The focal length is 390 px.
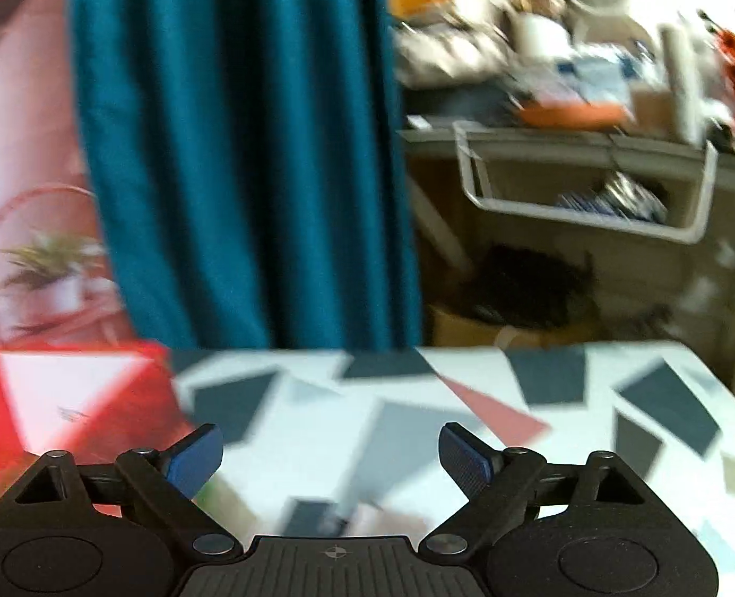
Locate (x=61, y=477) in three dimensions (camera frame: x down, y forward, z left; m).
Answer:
(0.038, 0.061, 0.066)

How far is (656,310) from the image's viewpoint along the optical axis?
0.829 meters

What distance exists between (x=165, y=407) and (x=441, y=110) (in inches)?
23.75

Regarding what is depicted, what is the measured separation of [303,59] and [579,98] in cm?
48.4

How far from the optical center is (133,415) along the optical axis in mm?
184

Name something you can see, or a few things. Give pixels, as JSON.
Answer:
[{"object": "white wire basket", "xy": [578, 191]}, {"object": "box", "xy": [84, 404]}]

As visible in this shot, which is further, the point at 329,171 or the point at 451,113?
the point at 451,113

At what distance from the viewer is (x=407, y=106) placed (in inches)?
23.53

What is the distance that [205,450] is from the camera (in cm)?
11.2

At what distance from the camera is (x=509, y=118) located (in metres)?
0.555

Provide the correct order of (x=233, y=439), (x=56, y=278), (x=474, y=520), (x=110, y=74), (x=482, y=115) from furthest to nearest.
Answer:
(x=56, y=278) > (x=482, y=115) > (x=110, y=74) > (x=233, y=439) > (x=474, y=520)

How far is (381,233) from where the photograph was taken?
591 millimetres

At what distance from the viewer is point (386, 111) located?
538 millimetres

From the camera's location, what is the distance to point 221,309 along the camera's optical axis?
1.584 ft

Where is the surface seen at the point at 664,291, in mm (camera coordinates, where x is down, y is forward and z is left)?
(-38, 808, -764)

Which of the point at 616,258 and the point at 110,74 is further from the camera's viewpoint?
the point at 616,258

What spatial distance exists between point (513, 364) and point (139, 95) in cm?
53.4

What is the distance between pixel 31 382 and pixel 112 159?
29.6 centimetres
